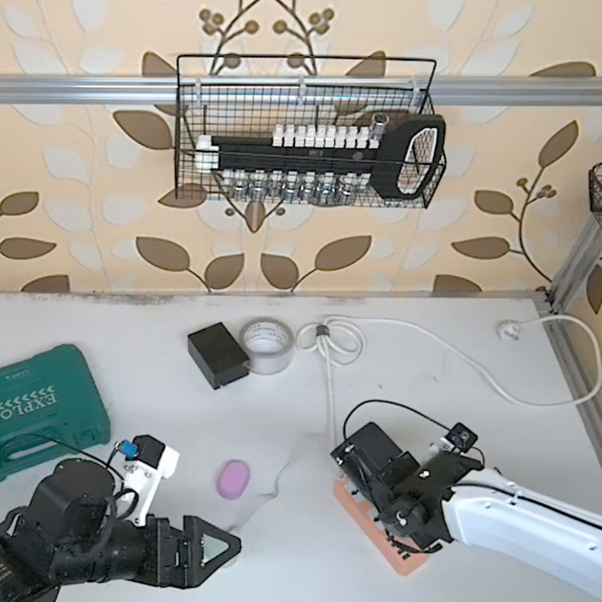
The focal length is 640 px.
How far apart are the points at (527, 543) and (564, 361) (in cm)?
72.0
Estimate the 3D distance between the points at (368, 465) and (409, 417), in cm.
9.4
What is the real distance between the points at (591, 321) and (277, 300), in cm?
57.2
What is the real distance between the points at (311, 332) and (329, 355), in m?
0.068
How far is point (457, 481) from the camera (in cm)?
61.3
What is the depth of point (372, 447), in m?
0.704
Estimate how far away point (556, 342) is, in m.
1.176
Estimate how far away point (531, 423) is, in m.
1.053
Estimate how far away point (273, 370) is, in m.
1.116
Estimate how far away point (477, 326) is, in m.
1.161
